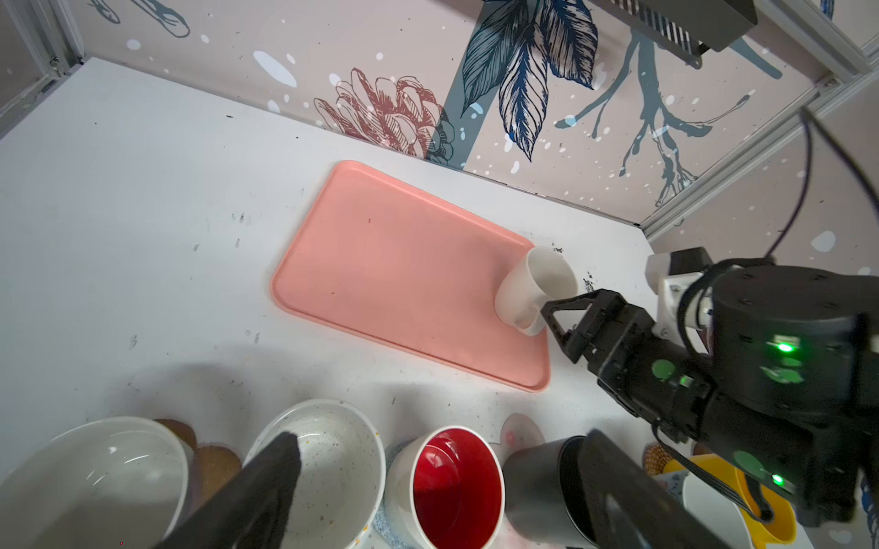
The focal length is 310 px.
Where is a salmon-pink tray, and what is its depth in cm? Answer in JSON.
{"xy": [395, 267], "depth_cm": 43.8}
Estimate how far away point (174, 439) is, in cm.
19.1
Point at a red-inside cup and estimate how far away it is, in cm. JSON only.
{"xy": [459, 483], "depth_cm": 31.4}
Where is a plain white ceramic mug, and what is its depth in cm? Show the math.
Location: (541, 267)
Opposite edges: (504, 322), (564, 260)
Apparent size = √((564 - 504)² + (322 - 260)²) = 86 px
Physical size ≈ 11.8 cm
Distance = focal length · physical size / apparent size = 310 · 11.8 / 86 = 42.5 cm
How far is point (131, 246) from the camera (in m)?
0.323
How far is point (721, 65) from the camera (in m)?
0.550
